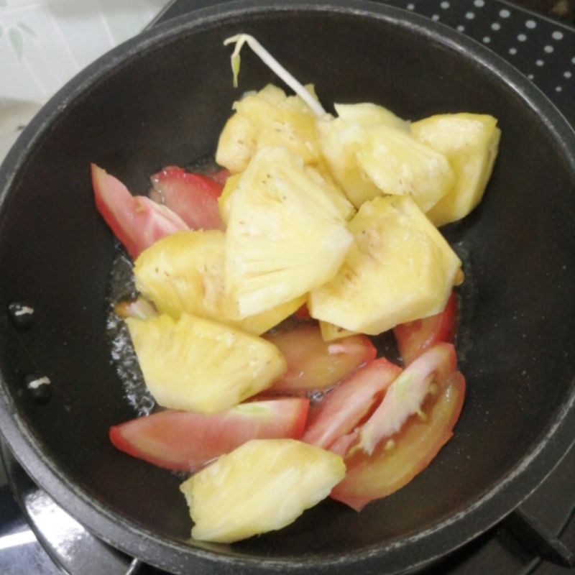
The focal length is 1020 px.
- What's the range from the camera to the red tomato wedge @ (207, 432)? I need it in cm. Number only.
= 36.7
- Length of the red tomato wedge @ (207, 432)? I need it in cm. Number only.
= 7.0
